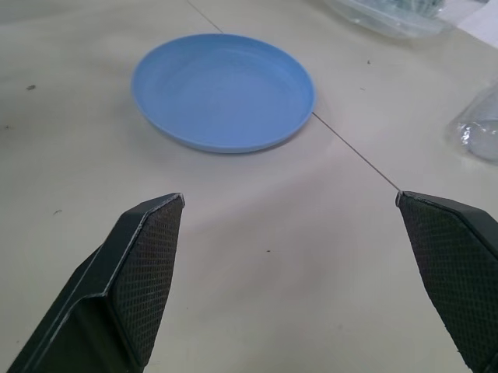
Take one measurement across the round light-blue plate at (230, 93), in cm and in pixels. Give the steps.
Real size ≈ 20.5 cm
Endpoints: (132, 93), (314, 93)
Size in the image = 314 − 132 = 182 px
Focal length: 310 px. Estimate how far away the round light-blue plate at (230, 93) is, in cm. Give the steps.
Distance = focal length × real size / size in the image = 310 × 20.5 / 182 = 34.9 cm
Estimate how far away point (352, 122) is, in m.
0.364
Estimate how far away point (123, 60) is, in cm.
37.7
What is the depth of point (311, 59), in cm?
43.8
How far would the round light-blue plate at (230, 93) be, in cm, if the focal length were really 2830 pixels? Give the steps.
Distance = focal length × real size / size in the image = 2830 × 20.5 / 182 = 318.8 cm
